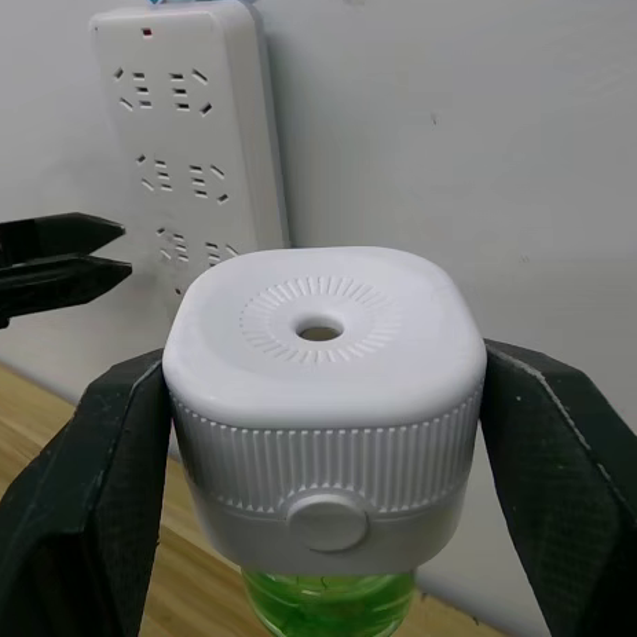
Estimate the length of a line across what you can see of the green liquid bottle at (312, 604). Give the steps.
Physical size ≈ 3.1 cm
Endpoints: (253, 603), (408, 606)
Size in the image = √((408 - 253)² + (606 - 603)²) = 155 px
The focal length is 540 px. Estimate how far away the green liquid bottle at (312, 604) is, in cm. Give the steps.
Depth = focal length × physical size / size in the image = 540 × 3.1 / 155 = 10.8 cm
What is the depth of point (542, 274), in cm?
21.9
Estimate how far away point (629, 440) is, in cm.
6.5
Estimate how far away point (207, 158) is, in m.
0.249
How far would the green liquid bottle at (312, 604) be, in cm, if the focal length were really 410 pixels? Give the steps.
Depth = focal length × physical size / size in the image = 410 × 3.1 / 155 = 8.2 cm
